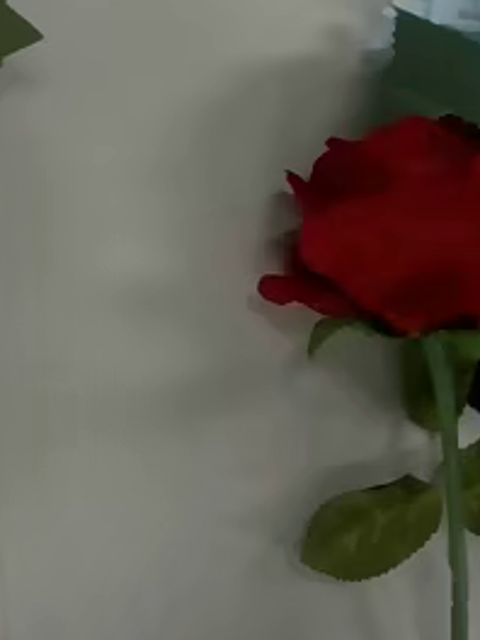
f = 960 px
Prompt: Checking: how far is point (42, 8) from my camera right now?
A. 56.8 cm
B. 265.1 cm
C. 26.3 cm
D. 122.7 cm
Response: C

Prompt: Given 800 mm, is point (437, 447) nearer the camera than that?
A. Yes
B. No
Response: A

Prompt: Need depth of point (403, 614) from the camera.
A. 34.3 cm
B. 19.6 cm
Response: A

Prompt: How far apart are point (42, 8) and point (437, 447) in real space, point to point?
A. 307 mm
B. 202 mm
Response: B

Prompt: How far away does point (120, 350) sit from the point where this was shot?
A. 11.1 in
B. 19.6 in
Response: A

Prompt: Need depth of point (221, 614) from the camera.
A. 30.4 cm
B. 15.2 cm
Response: A

